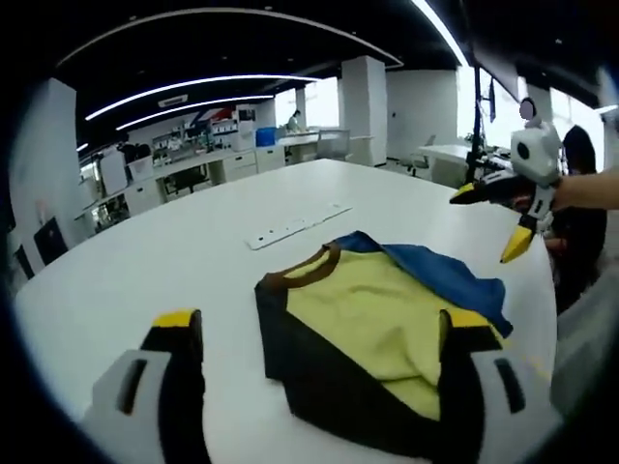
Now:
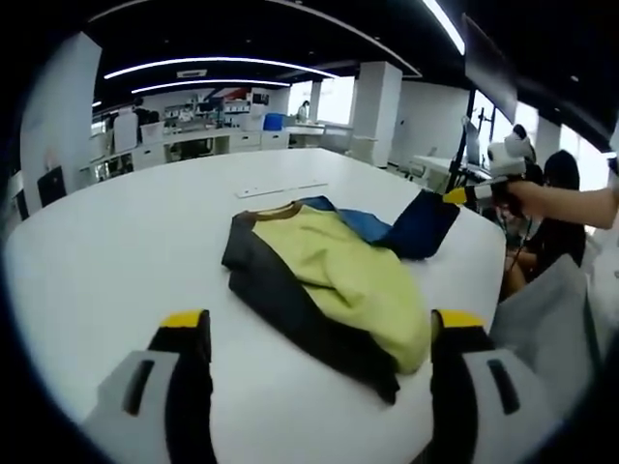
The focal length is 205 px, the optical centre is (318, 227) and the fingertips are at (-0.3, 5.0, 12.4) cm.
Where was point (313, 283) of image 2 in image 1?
[395, 378]
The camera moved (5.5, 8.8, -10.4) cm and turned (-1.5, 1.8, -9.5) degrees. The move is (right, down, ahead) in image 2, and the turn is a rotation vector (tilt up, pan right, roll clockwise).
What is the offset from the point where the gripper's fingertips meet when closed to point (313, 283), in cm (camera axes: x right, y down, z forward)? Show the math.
Match in image 1: (395, 378)
Lens distortion: too large to triangulate
Depth: about 26.3 cm
Right of the camera: about -0.6 cm
Down from the camera: about 7.5 cm
From the fingertips = (right, down, depth) - fingertips = (-0.6, 7.5, 26.3) - (-0.3, 5.0, 12.4) = (-0.3, 2.5, 13.9) cm
Is that point where the fingertips would close? no
